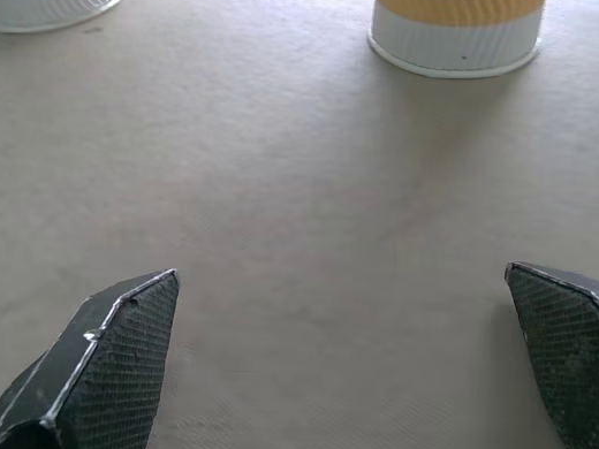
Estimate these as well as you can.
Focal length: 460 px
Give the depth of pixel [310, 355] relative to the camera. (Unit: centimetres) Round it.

10

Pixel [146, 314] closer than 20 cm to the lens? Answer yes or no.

Yes

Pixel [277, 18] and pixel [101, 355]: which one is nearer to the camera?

pixel [101, 355]

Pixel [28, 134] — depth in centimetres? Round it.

16

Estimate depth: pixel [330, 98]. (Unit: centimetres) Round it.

16

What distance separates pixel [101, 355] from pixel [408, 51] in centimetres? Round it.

15

